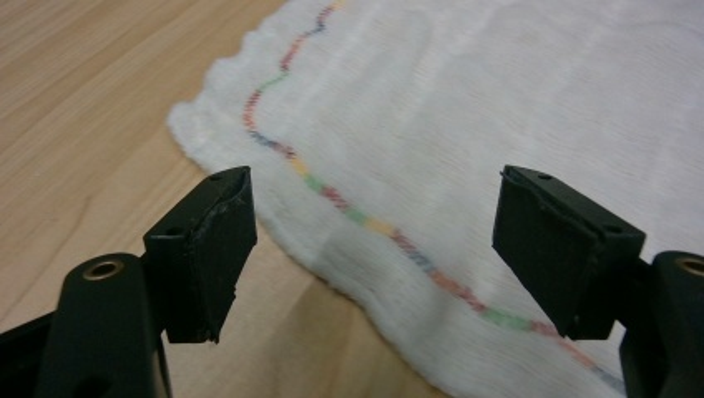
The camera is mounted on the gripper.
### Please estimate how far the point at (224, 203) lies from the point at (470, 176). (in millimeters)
99 mm

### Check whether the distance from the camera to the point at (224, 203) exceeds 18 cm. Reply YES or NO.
NO

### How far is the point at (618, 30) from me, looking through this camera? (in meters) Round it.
0.18 m

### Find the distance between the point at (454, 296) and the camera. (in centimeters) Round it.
12 cm

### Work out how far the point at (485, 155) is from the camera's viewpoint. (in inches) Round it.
6 in

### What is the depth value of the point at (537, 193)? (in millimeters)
84 mm

